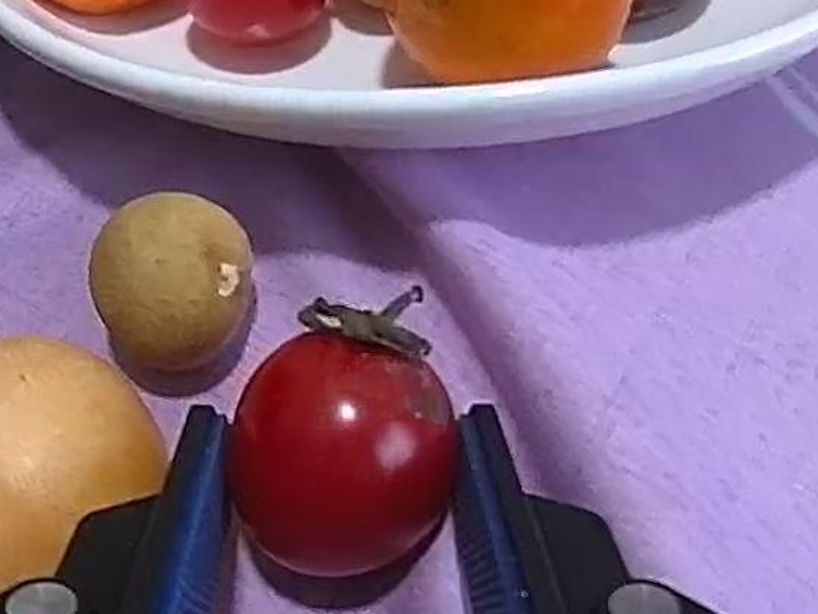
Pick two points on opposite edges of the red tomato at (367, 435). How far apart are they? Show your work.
Real size ≈ 2.9 cm
Edges: (229, 451), (456, 425)
Apparent size = √((456 - 229)² + (451 - 425)²) = 228 px
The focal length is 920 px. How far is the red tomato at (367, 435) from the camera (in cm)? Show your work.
Distance from the camera = focal length · real size / apparent size = 920 · 2.9 / 228 = 11.7 cm
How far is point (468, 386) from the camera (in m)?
0.145
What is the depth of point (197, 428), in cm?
11.4
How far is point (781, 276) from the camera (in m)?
0.148
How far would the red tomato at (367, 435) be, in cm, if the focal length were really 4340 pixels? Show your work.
Distance from the camera = focal length · real size / apparent size = 4340 · 2.9 / 228 = 55.2 cm
